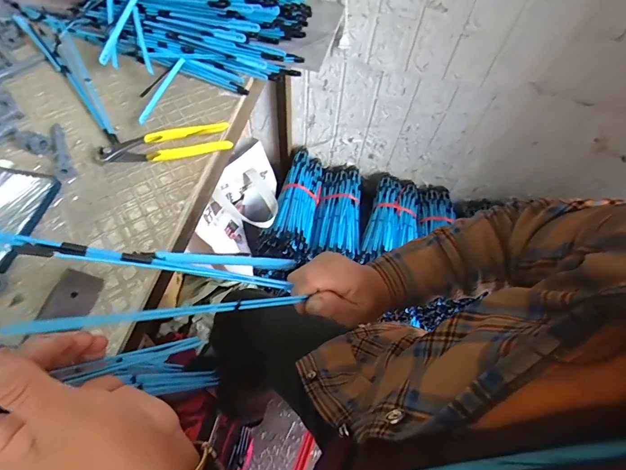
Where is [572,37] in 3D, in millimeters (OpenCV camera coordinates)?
(419, -320, 583)

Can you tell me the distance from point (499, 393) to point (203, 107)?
0.49 meters

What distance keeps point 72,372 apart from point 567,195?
1015 mm

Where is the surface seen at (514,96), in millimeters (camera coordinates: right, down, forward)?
(399, -273, 713)

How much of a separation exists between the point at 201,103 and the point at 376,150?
0.53m

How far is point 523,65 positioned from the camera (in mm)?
643

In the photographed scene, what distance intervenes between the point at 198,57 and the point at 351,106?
1.322ft

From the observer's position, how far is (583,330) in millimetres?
188

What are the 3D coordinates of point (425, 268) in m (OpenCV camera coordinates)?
(0.114, 0.033, 0.365)

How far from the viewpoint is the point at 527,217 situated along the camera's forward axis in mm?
351

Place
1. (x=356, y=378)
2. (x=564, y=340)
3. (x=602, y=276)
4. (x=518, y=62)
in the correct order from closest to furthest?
(x=564, y=340), (x=602, y=276), (x=356, y=378), (x=518, y=62)

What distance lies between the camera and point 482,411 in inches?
8.03

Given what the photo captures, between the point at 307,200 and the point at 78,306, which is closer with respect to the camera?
the point at 78,306

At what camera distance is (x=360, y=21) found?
682 mm

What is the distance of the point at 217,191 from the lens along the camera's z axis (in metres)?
0.79

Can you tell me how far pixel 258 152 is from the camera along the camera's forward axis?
0.82 meters

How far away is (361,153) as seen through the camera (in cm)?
96.6

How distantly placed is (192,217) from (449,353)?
34.8 cm

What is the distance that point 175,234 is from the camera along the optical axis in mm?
419

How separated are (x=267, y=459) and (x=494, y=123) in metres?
0.99

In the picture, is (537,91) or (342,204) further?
(342,204)

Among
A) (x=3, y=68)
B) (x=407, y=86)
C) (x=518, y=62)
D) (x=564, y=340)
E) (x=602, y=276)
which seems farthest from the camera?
(x=407, y=86)

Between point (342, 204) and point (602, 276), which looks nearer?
point (602, 276)
